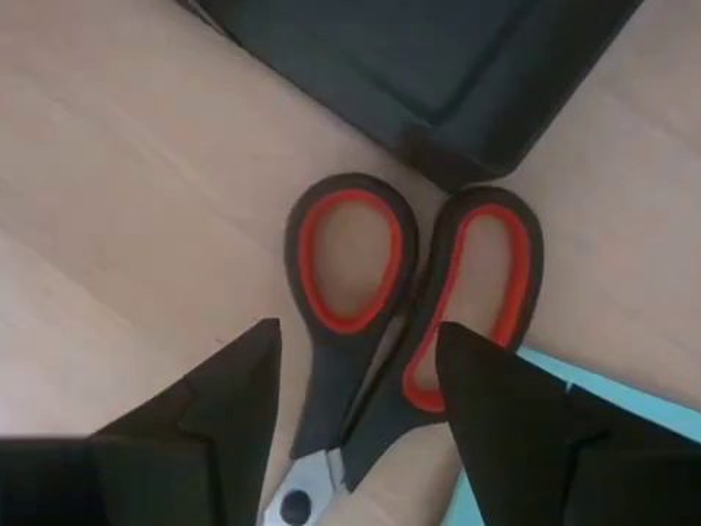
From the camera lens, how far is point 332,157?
0.143 m

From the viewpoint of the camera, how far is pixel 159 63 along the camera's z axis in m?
0.143

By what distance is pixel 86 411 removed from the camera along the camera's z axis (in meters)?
0.158

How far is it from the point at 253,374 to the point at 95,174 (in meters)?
0.113

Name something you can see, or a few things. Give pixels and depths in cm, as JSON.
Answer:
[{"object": "red-handled scissors", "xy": [405, 292], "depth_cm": 14.0}]

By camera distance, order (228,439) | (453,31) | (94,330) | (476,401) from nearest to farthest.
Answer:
(228,439), (476,401), (453,31), (94,330)

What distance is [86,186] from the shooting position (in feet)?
0.490

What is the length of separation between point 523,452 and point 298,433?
0.095m

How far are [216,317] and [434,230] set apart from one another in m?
0.074

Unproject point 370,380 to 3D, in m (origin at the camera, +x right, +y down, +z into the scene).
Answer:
(0.006, 0.036, 0.146)

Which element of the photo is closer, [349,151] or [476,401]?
[476,401]

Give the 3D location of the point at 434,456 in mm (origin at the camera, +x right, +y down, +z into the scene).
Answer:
(26, 61, 151)

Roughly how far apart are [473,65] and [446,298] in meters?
0.065

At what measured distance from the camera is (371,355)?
0.463ft

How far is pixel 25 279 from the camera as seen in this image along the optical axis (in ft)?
0.507

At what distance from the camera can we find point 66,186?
0.150 m

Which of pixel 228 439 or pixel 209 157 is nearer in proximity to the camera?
pixel 228 439

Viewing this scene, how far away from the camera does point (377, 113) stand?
13.7 cm
